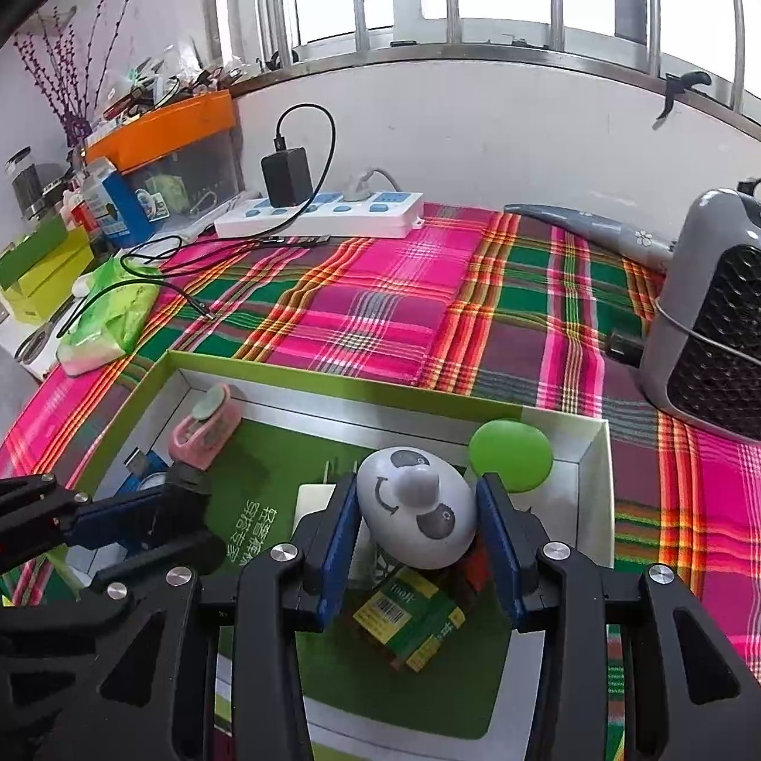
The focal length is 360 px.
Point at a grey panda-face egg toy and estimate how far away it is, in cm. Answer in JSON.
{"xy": [415, 510], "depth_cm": 10.1}
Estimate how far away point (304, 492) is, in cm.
13.6
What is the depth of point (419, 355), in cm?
21.4
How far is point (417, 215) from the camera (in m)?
0.342
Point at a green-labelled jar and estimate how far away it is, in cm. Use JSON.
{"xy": [412, 615], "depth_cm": 9.5}
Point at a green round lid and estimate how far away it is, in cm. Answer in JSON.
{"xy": [511, 454], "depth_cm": 13.1}
